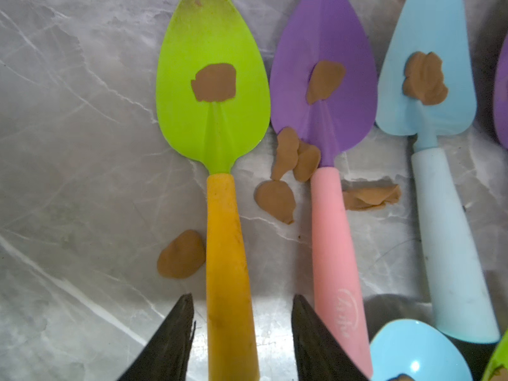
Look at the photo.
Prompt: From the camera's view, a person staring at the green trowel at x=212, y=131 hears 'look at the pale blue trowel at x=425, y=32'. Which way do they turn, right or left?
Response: right

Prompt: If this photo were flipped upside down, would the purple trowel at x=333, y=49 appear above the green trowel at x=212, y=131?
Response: no

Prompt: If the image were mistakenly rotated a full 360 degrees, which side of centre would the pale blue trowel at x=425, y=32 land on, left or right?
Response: right

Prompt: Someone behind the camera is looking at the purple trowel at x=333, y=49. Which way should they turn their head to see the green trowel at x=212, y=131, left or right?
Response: left

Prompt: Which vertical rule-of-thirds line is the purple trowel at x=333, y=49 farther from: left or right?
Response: left

